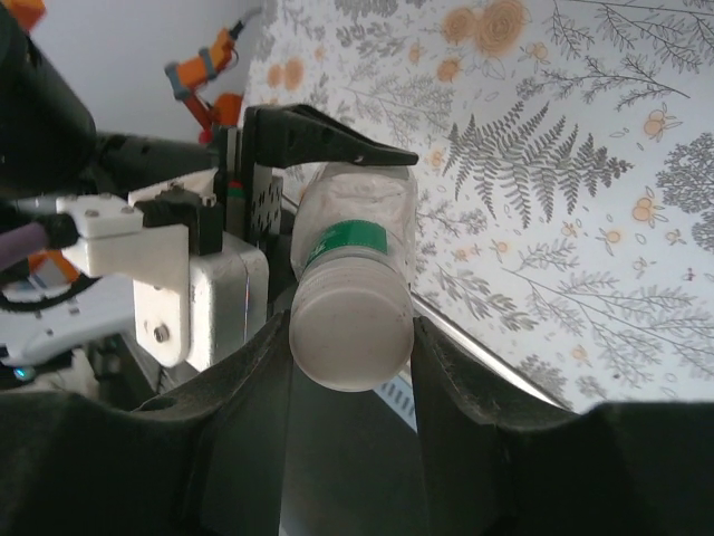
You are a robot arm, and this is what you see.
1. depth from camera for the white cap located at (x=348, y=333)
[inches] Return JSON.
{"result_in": 5.3}
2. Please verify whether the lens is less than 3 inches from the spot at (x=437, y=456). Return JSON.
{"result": false}
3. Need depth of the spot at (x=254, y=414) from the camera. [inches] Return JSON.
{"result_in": 3.6}
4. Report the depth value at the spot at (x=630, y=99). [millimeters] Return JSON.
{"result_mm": 311}
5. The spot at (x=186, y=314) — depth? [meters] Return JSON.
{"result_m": 0.141}
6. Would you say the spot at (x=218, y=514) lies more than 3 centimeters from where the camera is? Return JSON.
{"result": true}
